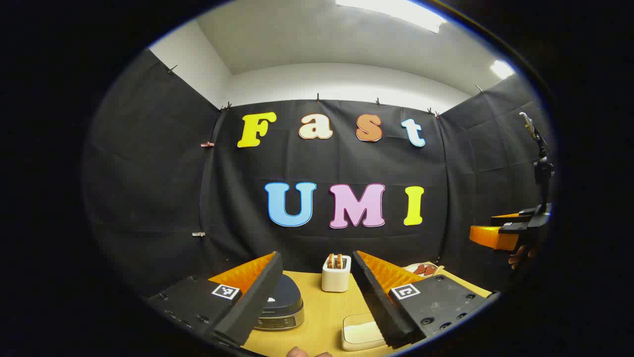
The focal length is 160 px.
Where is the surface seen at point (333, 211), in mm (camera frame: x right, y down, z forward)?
(77, 213, 978)

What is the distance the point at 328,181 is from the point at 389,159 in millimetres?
452

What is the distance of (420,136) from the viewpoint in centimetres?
101.3

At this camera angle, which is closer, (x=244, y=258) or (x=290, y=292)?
(x=290, y=292)

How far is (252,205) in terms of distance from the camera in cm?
101.5

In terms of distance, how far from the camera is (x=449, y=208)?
0.90 metres

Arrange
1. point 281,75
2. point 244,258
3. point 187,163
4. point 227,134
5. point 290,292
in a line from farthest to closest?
point 281,75 > point 227,134 > point 244,258 > point 187,163 > point 290,292

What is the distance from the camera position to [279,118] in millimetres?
1142

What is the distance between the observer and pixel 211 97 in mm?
1145

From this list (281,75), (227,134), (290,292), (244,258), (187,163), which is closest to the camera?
(290,292)

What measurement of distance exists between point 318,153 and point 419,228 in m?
0.93

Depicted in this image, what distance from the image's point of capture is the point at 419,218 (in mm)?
931

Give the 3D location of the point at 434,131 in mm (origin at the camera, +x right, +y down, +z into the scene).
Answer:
(943, -473, 1014)

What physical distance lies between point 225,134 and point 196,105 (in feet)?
1.35

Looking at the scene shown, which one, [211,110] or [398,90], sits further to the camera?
[398,90]

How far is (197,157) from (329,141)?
0.99 m

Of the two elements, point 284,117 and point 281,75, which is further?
point 281,75

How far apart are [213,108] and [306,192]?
1.20m

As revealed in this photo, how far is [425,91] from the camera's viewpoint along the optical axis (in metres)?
1.18

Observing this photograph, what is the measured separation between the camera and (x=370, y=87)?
3.972ft

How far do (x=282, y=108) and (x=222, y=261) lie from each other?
1.44 metres

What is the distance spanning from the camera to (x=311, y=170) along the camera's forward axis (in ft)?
3.42

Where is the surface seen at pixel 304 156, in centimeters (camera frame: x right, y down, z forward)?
(-10.7, -19.2, 106.7)
